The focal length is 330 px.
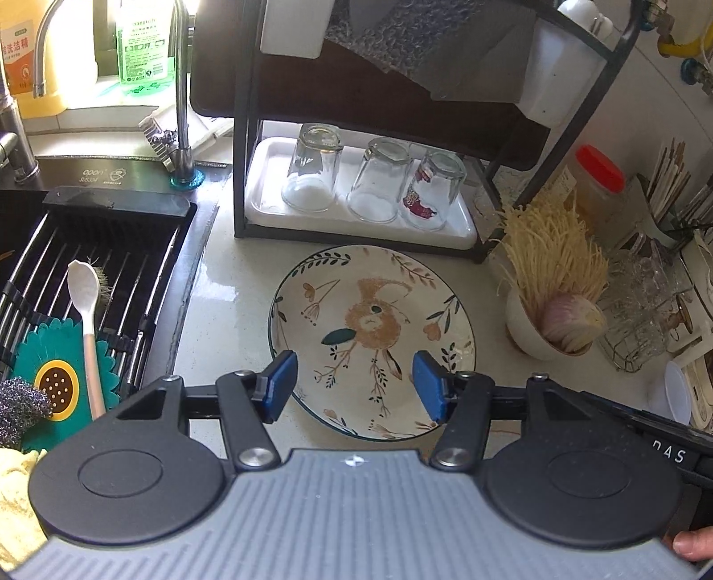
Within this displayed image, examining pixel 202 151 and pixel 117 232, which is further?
pixel 202 151

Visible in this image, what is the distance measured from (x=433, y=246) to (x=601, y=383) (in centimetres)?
30.2

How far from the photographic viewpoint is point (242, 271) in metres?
0.306

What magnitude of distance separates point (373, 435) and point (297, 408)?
63mm

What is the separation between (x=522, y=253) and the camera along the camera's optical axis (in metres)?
0.284

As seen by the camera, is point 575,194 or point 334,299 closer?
point 334,299

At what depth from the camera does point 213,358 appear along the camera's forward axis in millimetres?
252

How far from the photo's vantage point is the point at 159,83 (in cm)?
36.9

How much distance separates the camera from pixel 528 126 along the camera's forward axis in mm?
325

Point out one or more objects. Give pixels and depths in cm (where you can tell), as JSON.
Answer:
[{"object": "drain rack", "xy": [142, 321], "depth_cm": 26.0}, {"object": "black rack", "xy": [246, 149]}, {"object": "white tray", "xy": [268, 205], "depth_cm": 35.4}]

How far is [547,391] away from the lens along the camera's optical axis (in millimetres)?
85

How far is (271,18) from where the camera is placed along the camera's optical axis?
164mm

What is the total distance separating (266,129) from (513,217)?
12.47 inches

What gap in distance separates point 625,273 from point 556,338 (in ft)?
0.690

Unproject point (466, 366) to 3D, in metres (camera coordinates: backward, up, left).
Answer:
(-0.282, -0.077, -0.099)

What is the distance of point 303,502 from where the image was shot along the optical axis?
47 millimetres

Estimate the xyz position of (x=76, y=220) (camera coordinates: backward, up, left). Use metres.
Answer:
(-0.307, 0.075, 0.354)

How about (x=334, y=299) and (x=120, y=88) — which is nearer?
(x=334, y=299)
